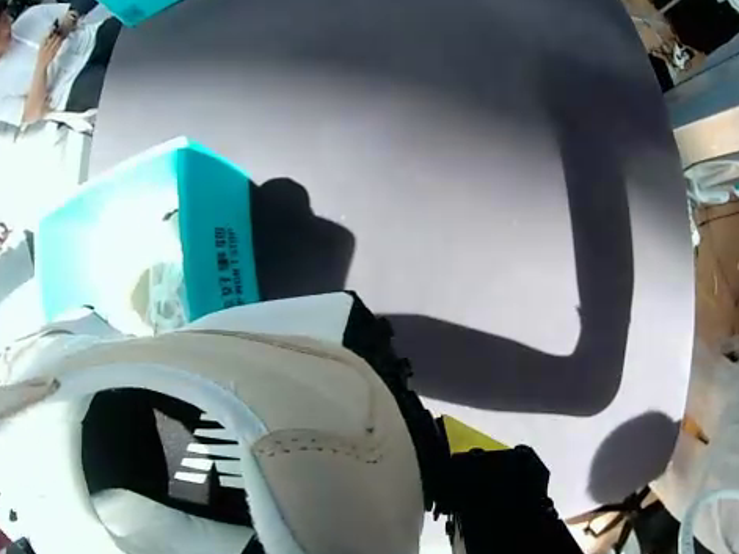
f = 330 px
1. How much distance separates the camera from the surface at (281, 124)?
1. 62.2cm
2. 37.5cm
3. 103.2cm
4. 171.3cm
2
2. Give the depth of the surface at (347, 179) relative to the camera.
1. 72.3cm
2. 9.9cm
3. 37.3cm
4. 19.2cm
3
3. the surface at (331, 366) or the surface at (670, 429) nearer to camera
1. the surface at (331, 366)
2. the surface at (670, 429)
1
4. Would you say the shoebox at (222, 226) is behind the surface at (256, 352), depth-wise, from the camera's view?
1. No
2. Yes
2
5. Checking: how far is the shoebox at (222, 226) from the surface at (496, 267)?
1. 19.6cm
2. 30.5cm
2
6. how about the surface at (506, 65), is it farther than 15cm from the camera
1. No
2. Yes
2
